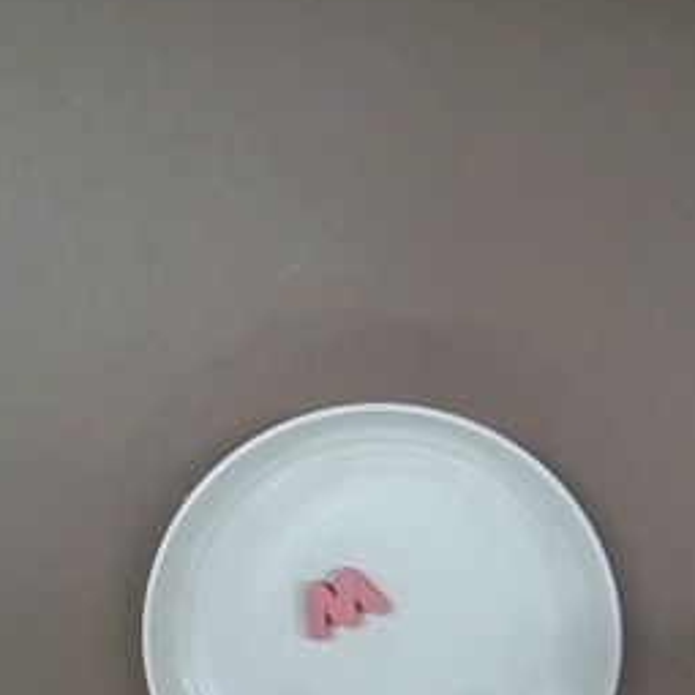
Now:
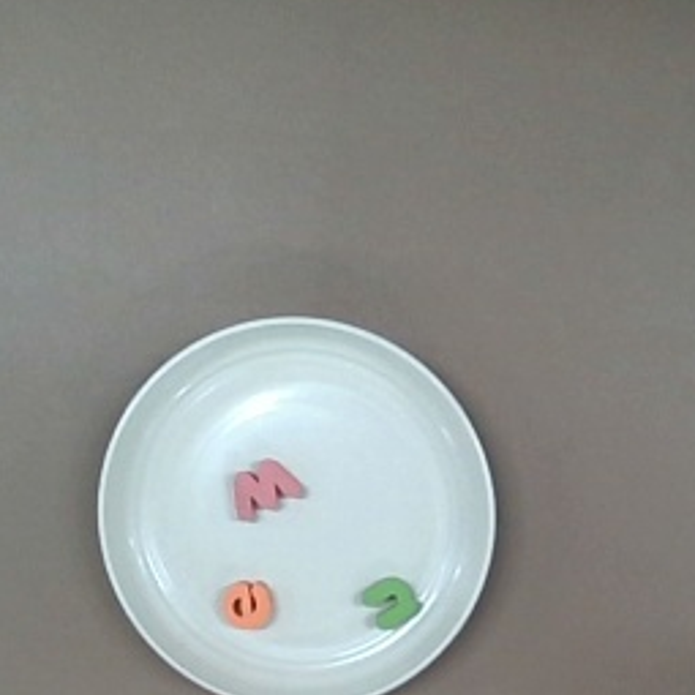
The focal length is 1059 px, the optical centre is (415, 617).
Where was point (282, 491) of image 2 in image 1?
[362, 606]
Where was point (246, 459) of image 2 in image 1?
[321, 566]
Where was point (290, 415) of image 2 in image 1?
[376, 516]
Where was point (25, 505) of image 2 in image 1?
[56, 610]
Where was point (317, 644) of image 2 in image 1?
out of view
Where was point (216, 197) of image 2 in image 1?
[297, 253]
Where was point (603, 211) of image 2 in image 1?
out of view
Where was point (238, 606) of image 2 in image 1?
out of view
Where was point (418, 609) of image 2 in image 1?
out of view
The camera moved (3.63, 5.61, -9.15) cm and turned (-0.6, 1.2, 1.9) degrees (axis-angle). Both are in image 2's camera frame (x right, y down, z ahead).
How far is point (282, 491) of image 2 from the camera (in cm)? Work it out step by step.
In image 1: (362, 606)
Lens distortion: small
Corrected for the turn = (362, 606) rotated by (0.6, -1.2, -1.9) degrees = (339, 597)
Disparity in y = 597 - 491 = 106 px
Pixels from centre = 597 - 617 = -20 px
Depth = (focal length × move down - pixels from centre × move ahead) / disparity = (1059 × 5.61 - (-20) × (-9.15)) / 106 = (5940.99 - 183) / 106 = 5757.99 / 106 = 54.3 cm
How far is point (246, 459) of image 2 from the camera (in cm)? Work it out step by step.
In image 1: (321, 566)
Lens distortion: small
Corrected for the turn = (321, 566) rotated by (0.6, -1.2, -1.9) degrees = (297, 558)
Disparity in y = 558 - 459 = 99 px
Pixels from centre = 558 - 617 = -59 px
Depth = (focal length × move down - pixels from centre × move ahead) / disparity = (1059 × 5.61 - (-59) × (-9.15)) / 99 = (5940.99 - 539.85) / 99 = 5401.14 / 99 = 54.6 cm
